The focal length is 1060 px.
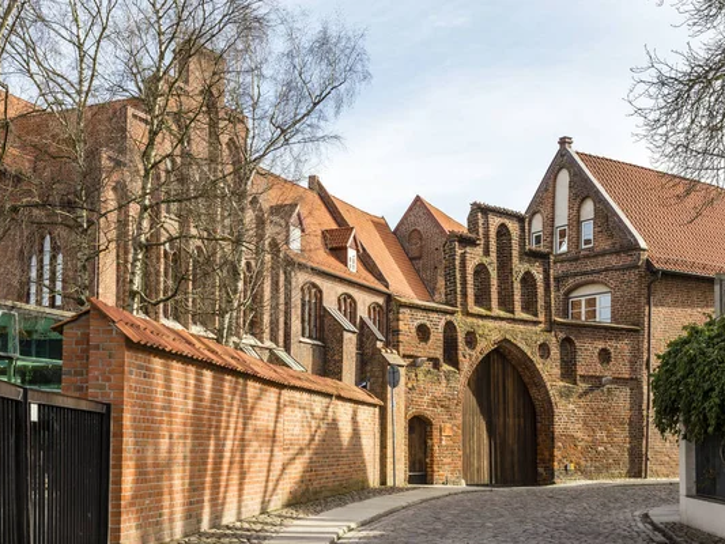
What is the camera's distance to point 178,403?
1196 centimetres

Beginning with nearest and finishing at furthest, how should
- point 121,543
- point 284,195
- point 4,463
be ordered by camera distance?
point 4,463 < point 121,543 < point 284,195

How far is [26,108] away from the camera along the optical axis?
19816mm

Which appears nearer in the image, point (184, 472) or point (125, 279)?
point (184, 472)

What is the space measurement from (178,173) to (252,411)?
18.7 feet

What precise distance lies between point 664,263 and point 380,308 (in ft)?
34.5

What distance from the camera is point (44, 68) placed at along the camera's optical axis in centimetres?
1686

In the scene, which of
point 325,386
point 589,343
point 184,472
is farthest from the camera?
point 589,343

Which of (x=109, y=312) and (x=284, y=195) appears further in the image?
(x=284, y=195)

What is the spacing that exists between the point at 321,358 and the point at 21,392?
24590 mm

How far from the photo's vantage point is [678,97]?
43.5 feet

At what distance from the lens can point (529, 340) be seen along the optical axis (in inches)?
1419

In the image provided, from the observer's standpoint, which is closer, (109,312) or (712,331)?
(109,312)

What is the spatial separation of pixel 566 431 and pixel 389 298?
25.3ft

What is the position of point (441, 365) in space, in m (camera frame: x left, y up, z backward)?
(-2.47, -2.92, -33.30)

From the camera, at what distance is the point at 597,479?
119ft

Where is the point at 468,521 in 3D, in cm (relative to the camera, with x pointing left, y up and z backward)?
(-157, -370, -1578)

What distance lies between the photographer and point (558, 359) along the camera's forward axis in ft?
120

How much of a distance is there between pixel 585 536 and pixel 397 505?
6.10 metres

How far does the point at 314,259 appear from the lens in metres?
32.1

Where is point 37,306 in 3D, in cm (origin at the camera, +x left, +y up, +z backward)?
(669, -71, -2183)

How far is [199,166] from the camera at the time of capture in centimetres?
1822

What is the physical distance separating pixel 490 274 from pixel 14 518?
2929 cm
